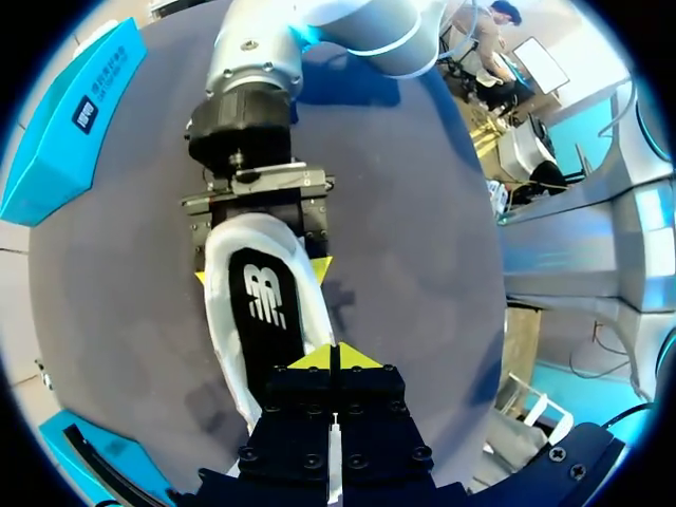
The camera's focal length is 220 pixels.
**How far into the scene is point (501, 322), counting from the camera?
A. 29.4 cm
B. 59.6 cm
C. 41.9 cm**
A

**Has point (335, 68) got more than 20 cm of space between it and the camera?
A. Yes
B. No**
A

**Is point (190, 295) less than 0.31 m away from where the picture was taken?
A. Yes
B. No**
A

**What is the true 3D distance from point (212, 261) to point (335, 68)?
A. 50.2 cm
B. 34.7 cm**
B

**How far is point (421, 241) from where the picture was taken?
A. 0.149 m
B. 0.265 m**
B

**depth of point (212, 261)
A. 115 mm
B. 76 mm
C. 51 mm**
A

